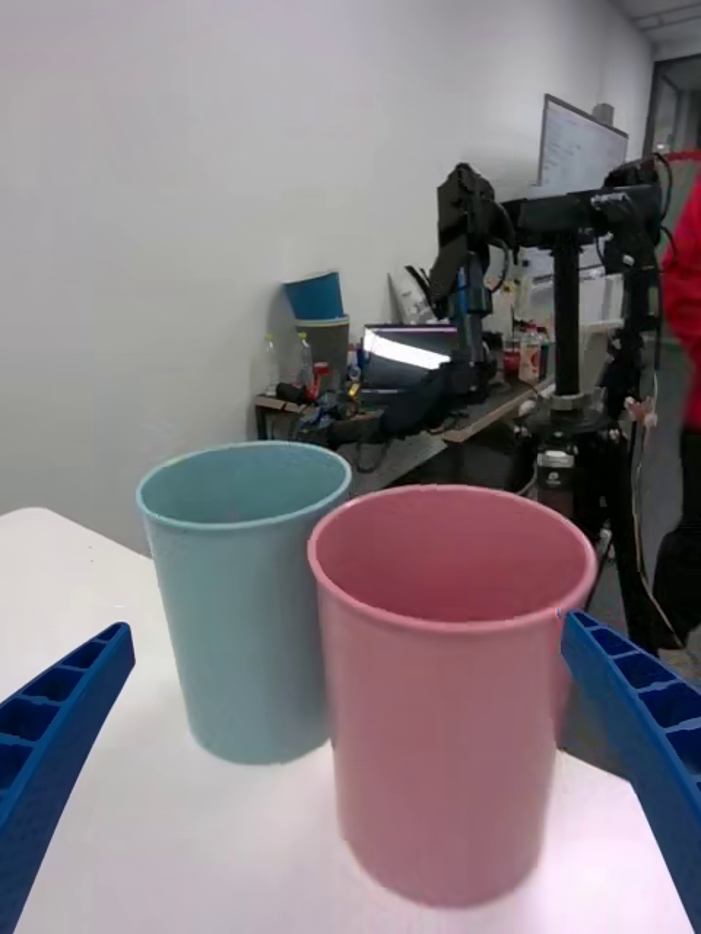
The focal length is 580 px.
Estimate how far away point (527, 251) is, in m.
2.996
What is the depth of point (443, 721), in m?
0.291
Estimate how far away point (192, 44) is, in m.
1.515
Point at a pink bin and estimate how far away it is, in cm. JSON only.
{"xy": [446, 676], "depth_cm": 27.8}
